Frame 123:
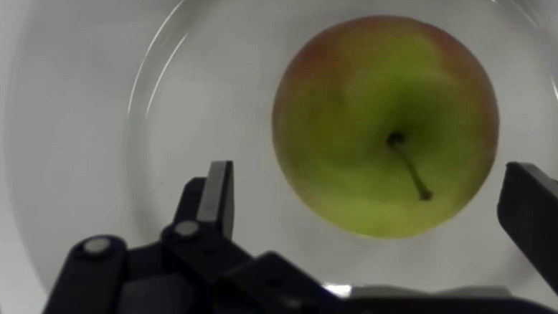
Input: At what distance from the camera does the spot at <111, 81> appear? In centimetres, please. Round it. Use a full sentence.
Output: The spot at <111, 81> lies at roughly 18 cm from the camera.
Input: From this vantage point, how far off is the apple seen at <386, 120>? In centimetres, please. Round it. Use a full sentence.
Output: The apple seen at <386, 120> sits 13 cm from the camera.
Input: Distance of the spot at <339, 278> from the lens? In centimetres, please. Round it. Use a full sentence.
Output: From the lens, the spot at <339, 278> is about 22 cm away.
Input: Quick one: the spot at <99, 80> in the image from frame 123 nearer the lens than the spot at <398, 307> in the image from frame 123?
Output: No.
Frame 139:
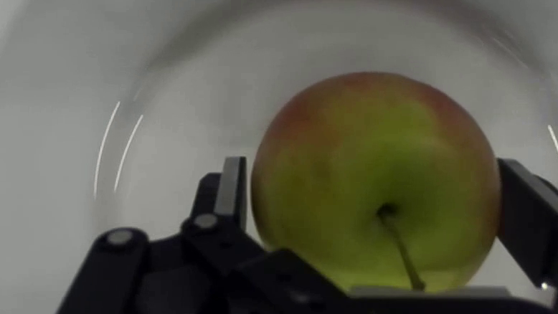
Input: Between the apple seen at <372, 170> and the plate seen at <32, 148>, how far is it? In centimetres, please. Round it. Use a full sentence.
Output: A string stretched from the plate seen at <32, 148> to the apple seen at <372, 170> would measure 11 cm.
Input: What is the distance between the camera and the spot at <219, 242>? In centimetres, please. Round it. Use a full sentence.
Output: Along the camera's viewing axis, the spot at <219, 242> is 11 cm out.
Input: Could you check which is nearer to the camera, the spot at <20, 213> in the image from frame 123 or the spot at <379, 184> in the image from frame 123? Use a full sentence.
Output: Looking at the spot at <20, 213> in the image from frame 123 and the spot at <379, 184> in the image from frame 123, the camera sits closer to the spot at <379, 184> in the image from frame 123.
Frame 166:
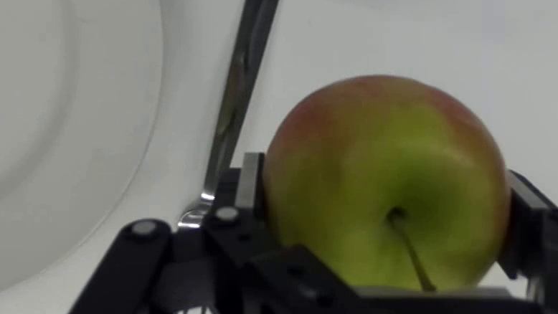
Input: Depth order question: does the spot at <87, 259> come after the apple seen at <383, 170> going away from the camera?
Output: Yes.
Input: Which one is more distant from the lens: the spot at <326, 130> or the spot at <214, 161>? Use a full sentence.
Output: Comparing how far the spot at <326, 130> and the spot at <214, 161> are from the camera, the farther is the spot at <214, 161>.
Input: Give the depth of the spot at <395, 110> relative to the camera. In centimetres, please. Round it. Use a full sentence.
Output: From where the picture was taken, the spot at <395, 110> is about 13 cm away.
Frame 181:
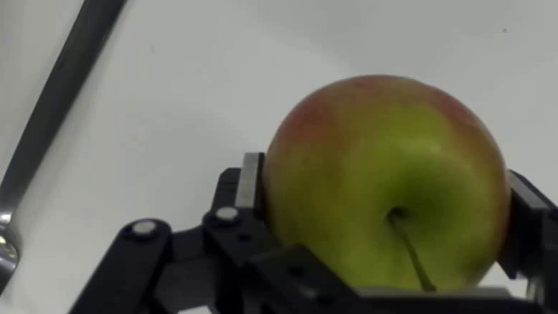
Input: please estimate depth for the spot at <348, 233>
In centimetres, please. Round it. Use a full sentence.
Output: In this image, the depth of the spot at <348, 233> is roughly 13 cm.
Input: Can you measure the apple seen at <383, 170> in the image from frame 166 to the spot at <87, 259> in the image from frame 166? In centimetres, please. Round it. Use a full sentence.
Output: The actual distance between the apple seen at <383, 170> in the image from frame 166 and the spot at <87, 259> in the image from frame 166 is close to 19 cm.
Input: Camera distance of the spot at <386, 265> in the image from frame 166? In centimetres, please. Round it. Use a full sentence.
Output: Seen from the camera, the spot at <386, 265> in the image from frame 166 lies at a depth of 13 cm.
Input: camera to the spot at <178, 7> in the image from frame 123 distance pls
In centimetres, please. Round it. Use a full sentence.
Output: The camera is separated from the spot at <178, 7> in the image from frame 123 by 18 cm.
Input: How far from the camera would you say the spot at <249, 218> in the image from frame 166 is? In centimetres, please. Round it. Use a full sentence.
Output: The spot at <249, 218> in the image from frame 166 is at a depth of 12 cm.
